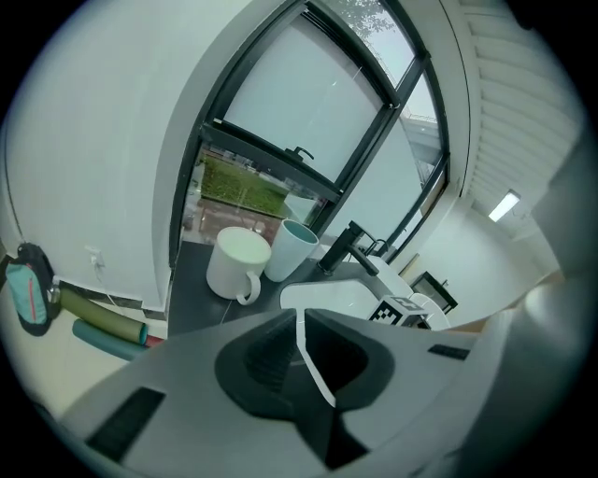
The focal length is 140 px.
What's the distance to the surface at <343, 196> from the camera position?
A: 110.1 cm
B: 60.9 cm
A
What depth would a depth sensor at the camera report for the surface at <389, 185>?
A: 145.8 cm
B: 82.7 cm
A
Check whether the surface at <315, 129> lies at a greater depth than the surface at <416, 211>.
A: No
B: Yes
A
